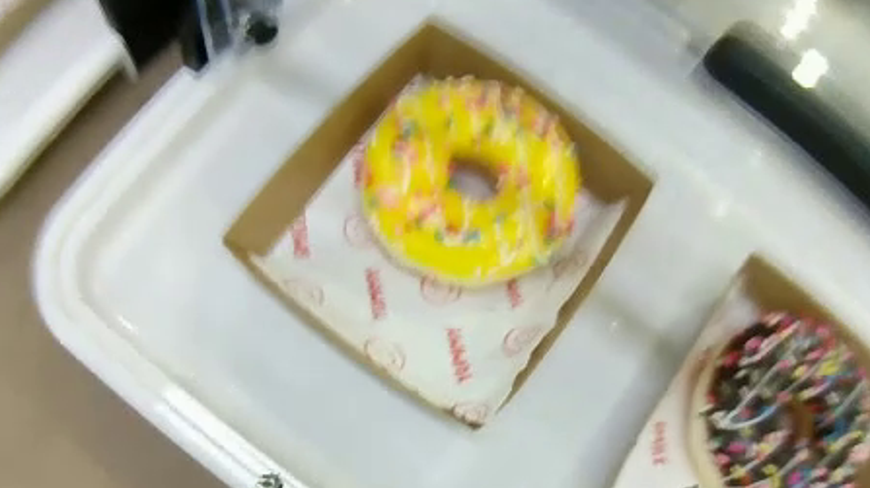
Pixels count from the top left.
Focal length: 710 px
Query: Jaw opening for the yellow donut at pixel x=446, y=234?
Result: 9.1 centimeters
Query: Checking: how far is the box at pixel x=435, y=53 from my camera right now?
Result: 30.4 centimeters
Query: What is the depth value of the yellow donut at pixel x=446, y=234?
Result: 28.0 centimeters
